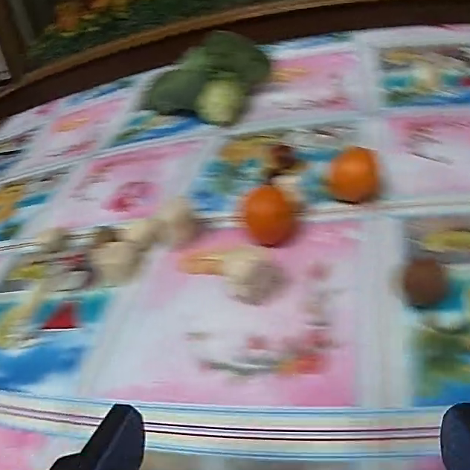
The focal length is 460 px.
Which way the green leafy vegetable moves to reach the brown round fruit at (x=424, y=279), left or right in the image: right.
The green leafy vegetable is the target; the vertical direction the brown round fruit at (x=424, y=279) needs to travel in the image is up.
